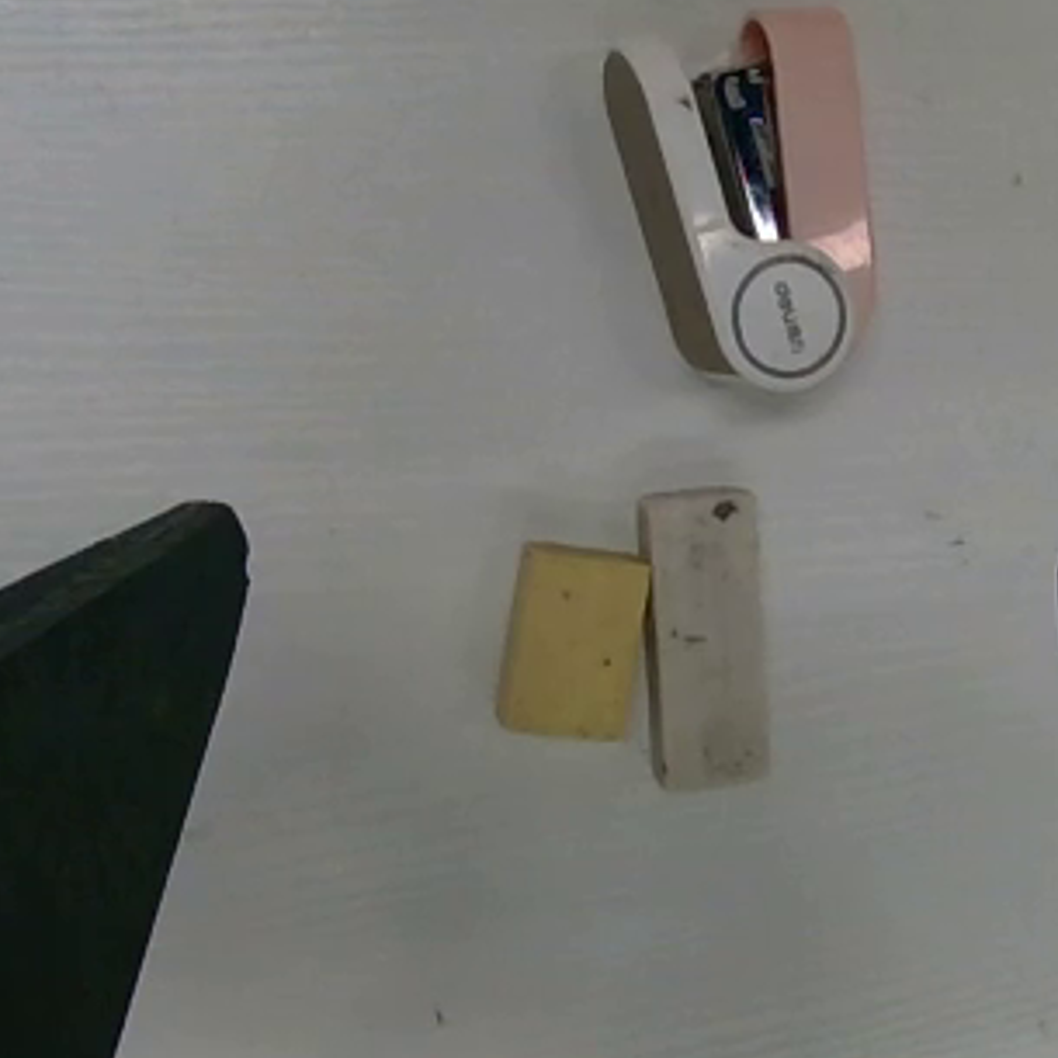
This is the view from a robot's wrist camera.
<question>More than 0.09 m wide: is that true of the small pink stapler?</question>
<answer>No</answer>
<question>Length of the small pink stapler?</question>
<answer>0.057 m</answer>
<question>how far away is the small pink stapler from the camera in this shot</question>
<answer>0.232 m</answer>
